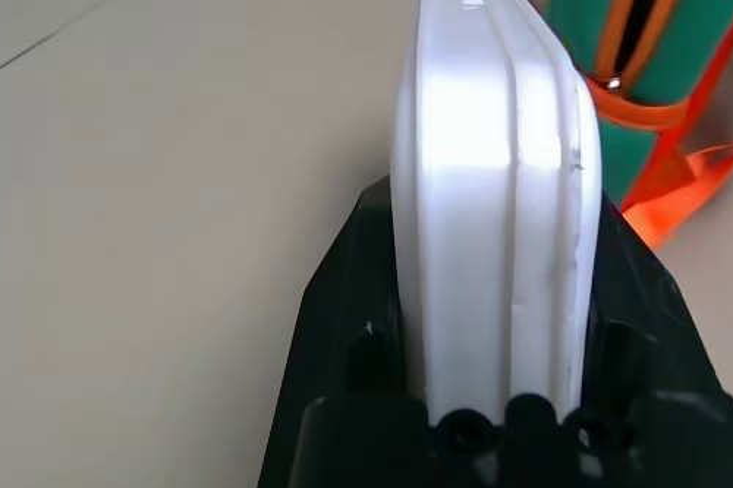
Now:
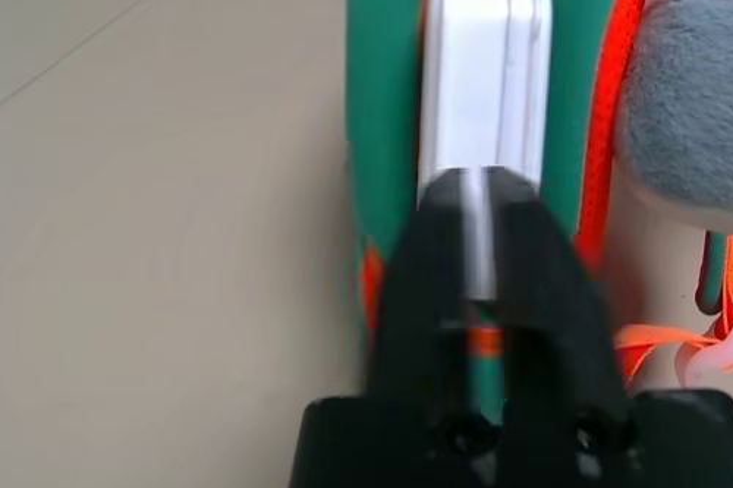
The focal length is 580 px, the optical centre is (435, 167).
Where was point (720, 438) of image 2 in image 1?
on the gripper
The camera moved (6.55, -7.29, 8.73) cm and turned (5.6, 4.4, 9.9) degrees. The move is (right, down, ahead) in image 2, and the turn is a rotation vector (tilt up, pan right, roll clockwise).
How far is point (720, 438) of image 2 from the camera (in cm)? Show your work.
In image 1: it moves with the camera, so can't triangulate
Depth by eye ~ 6.0 cm
